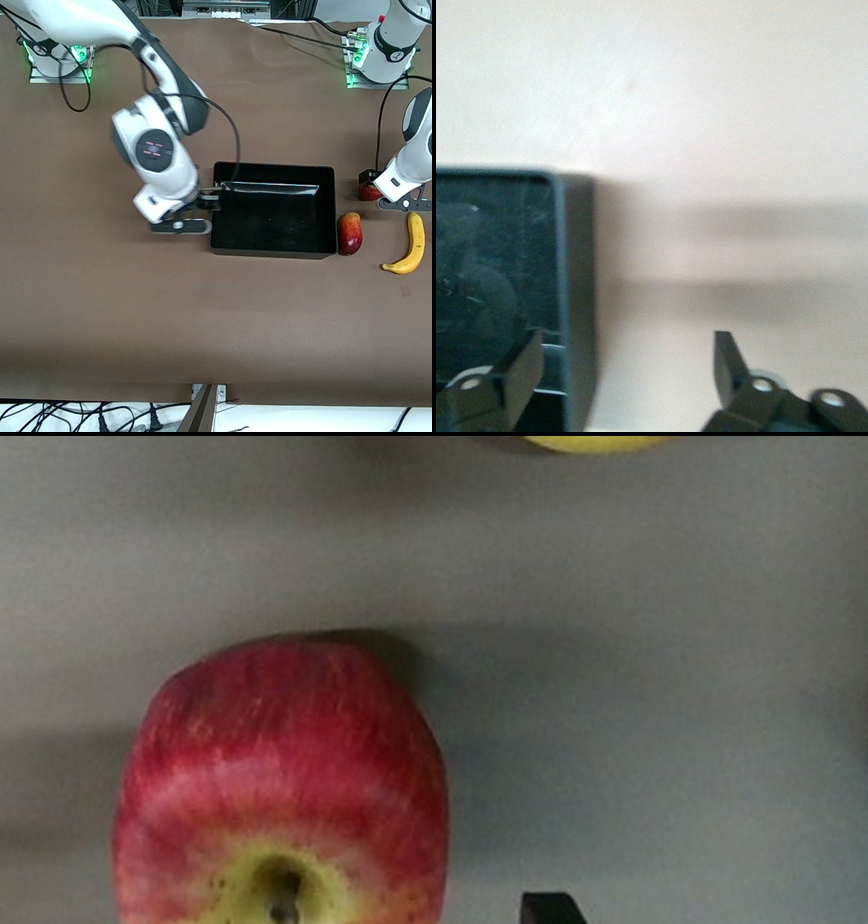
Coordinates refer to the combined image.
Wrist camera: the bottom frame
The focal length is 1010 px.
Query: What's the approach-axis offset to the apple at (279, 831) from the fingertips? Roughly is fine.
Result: 1cm
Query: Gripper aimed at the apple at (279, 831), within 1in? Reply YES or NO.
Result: YES
